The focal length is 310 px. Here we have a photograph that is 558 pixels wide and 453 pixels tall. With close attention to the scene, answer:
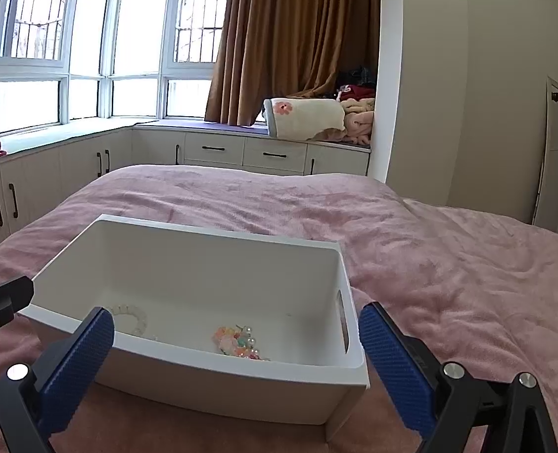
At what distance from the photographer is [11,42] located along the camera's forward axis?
3.218 ft

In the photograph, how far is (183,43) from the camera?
218.6 cm

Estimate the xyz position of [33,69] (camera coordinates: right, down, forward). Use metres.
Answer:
(-1.461, -0.974, 1.215)

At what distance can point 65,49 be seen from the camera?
144.9 cm

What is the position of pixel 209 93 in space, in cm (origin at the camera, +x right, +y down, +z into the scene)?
(-49.0, -97.6, 202.9)

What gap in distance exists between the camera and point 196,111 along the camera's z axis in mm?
2217

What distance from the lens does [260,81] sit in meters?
1.964

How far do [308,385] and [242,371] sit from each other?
44mm

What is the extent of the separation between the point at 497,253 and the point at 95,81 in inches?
109.99

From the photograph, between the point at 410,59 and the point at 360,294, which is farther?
the point at 410,59

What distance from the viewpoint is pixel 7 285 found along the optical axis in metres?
0.102

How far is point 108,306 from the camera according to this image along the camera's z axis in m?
0.323

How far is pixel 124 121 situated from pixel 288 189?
169.2cm

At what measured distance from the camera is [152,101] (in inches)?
86.46

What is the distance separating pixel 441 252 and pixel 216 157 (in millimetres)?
1485

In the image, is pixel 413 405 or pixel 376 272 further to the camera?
pixel 376 272

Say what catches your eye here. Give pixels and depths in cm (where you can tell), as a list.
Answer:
- barred bay window (50, 14)
- plain cream wall (480, 78): 127.0 cm
- bed (460, 276): 38.9 cm

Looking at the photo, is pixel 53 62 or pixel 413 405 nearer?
pixel 413 405
